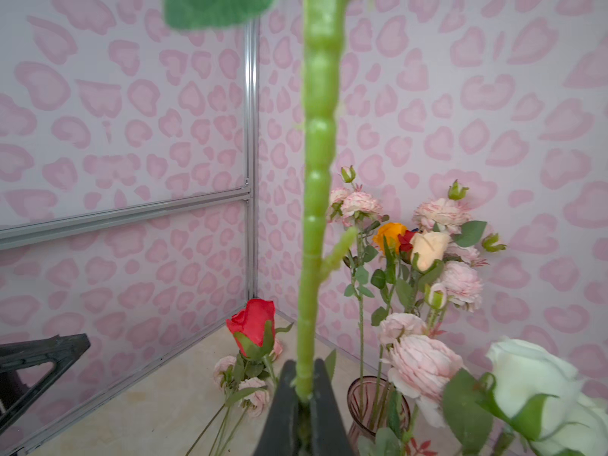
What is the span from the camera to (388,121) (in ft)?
1.93

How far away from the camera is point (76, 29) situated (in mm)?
467

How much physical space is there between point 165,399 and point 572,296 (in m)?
0.87

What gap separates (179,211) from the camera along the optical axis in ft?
2.19

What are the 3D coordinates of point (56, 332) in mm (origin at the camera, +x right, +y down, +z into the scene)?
(-544, 214, 552)

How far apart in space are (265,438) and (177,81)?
2.443 ft

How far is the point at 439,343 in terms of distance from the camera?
0.25 metres

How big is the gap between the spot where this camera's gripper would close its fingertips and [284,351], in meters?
0.72

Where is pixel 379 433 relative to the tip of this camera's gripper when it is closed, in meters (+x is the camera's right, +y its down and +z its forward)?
(0.074, 0.131, 0.147)

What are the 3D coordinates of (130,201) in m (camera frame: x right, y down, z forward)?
(-0.415, -0.058, 0.605)

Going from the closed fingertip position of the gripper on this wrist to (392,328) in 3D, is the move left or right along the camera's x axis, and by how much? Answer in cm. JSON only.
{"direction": "right", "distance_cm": 12.0}

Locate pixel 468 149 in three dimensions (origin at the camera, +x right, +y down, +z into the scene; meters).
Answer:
(0.327, -0.145, 0.511)

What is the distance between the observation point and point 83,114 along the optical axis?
50.1cm

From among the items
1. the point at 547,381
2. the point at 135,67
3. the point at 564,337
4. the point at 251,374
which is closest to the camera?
the point at 547,381

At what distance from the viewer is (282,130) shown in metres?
0.76

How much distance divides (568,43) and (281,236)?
28.83 inches

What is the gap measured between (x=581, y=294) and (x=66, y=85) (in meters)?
1.00

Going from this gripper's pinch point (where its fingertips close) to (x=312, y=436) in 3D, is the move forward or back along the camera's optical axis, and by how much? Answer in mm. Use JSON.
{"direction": "back", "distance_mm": 30}

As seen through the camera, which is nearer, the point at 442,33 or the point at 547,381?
the point at 547,381

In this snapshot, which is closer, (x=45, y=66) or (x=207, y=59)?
(x=45, y=66)

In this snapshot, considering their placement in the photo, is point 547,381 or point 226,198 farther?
point 226,198

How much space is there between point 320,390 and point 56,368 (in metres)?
0.28

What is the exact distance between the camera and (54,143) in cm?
48.0

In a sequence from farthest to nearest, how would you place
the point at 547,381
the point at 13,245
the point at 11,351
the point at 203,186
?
the point at 203,186 → the point at 13,245 → the point at 11,351 → the point at 547,381

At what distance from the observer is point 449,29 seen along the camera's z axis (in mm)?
490

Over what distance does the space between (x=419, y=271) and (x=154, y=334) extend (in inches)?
29.32

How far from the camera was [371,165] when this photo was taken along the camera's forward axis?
63.3 centimetres
